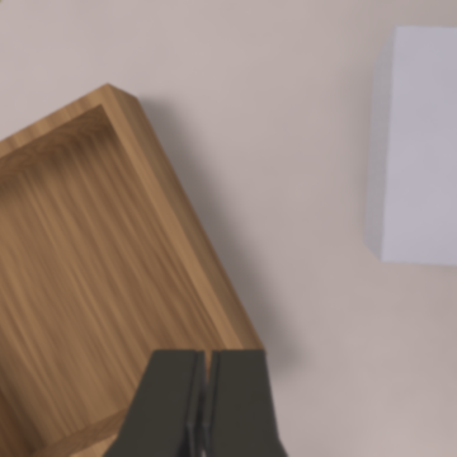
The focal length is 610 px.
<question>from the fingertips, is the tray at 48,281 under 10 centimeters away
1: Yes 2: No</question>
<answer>2</answer>
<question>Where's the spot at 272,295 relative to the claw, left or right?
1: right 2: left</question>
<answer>1</answer>
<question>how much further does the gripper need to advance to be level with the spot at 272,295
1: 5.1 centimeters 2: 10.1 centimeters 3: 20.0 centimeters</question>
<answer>3</answer>
